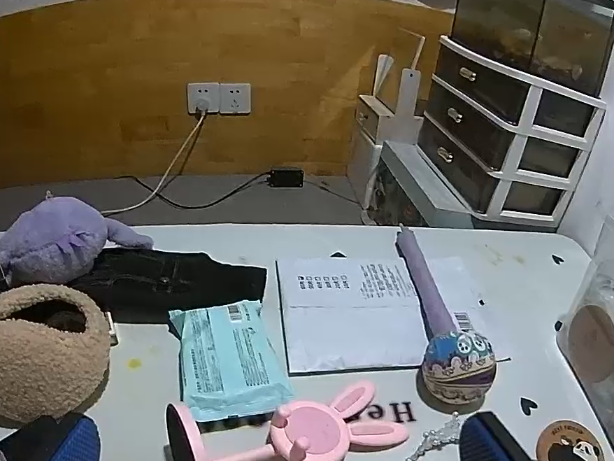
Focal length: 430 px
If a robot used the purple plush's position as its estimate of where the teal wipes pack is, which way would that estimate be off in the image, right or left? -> Left
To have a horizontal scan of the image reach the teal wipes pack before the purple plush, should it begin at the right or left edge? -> Right
